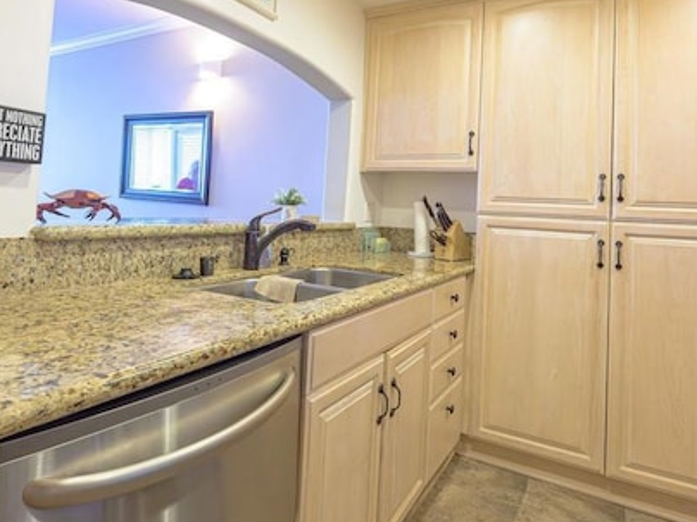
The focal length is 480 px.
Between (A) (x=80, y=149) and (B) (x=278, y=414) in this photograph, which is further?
(A) (x=80, y=149)

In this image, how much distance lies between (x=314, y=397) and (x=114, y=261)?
72cm

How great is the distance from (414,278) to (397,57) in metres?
1.36

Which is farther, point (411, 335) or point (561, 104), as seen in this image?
point (561, 104)

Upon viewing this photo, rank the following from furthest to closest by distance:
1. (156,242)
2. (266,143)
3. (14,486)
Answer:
(266,143), (156,242), (14,486)

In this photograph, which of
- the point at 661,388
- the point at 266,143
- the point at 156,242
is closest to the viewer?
the point at 156,242

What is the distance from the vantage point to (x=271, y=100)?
121 inches

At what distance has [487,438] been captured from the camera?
223 centimetres

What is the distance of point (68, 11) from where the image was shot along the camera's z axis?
3.43 metres

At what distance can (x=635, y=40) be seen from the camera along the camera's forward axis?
1948 mm

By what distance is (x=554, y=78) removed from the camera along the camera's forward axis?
2.10 meters

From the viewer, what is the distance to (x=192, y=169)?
3.40 meters

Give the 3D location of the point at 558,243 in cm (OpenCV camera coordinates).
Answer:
(92, -7, 209)

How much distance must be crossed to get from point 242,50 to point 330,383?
8.86ft

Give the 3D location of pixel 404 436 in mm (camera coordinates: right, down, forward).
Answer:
(194, 607, 1645)

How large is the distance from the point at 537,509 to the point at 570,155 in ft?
4.85

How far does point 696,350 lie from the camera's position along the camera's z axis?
6.03 ft

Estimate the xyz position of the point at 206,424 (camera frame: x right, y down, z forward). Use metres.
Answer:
(-0.24, 0.28, 0.82)

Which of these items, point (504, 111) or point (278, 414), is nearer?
point (278, 414)

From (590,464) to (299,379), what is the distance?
1.57m

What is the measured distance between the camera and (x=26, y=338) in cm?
81

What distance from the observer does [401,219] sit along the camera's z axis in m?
2.79

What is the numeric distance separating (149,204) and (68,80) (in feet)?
5.00
